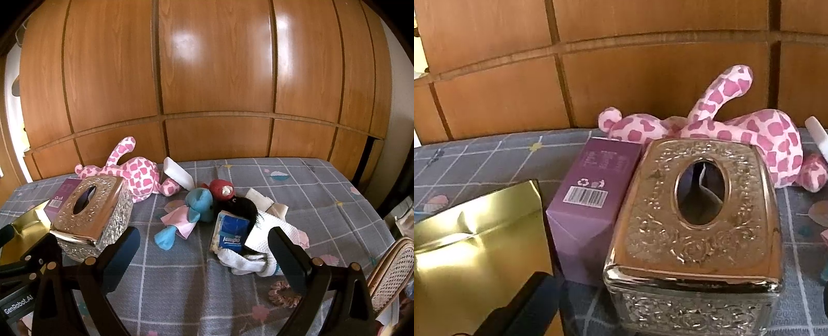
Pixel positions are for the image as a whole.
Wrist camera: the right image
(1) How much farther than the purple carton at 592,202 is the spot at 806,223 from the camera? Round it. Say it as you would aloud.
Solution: six centimetres
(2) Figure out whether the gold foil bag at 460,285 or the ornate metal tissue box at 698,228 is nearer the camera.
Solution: the ornate metal tissue box
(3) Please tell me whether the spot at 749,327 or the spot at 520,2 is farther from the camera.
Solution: the spot at 520,2
